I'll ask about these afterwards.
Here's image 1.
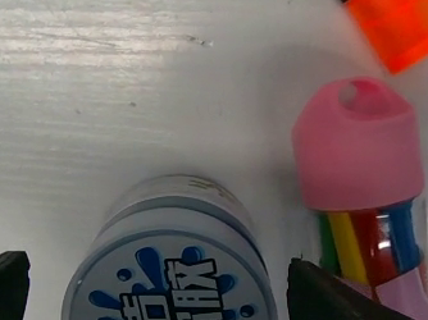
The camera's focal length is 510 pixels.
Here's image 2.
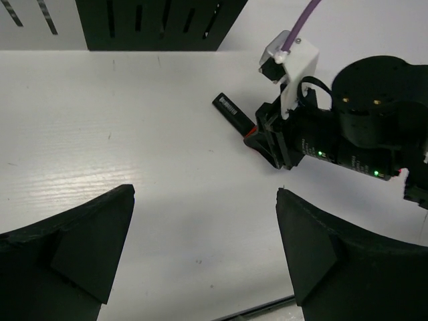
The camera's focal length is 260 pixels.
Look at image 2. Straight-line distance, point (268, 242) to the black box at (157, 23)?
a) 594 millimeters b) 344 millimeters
b)
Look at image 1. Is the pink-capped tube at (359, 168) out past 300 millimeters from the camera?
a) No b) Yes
a)
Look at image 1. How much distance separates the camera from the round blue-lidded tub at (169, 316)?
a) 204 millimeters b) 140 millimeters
b)
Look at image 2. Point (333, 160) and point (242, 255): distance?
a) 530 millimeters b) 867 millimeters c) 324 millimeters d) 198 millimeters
d)
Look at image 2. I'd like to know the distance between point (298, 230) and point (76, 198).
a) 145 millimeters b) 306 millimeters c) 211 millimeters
b)
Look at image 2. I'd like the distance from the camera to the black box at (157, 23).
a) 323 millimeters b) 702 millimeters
a)
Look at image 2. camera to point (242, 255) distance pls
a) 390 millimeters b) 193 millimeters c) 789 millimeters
a)
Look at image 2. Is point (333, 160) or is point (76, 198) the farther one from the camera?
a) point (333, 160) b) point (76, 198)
b)
